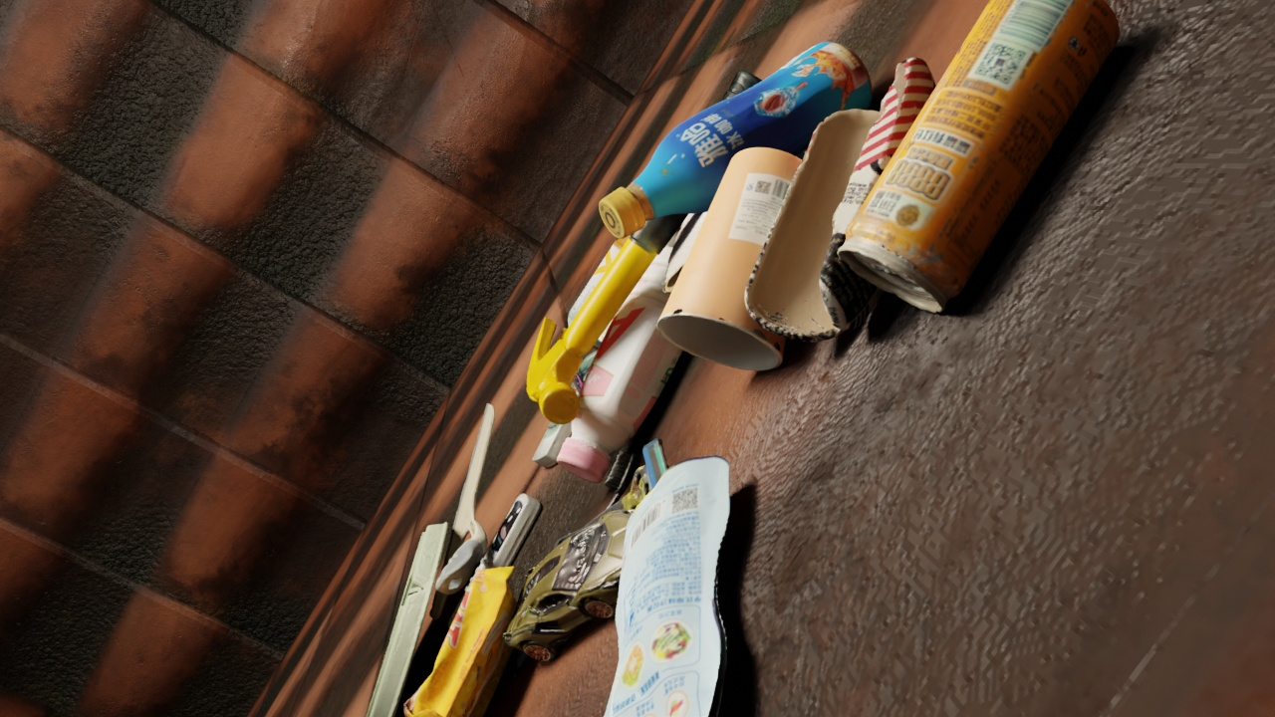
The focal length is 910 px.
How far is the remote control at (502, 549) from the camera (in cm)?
90.0
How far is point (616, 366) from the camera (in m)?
0.704
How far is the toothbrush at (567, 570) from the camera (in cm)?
68.9
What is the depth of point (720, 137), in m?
0.607
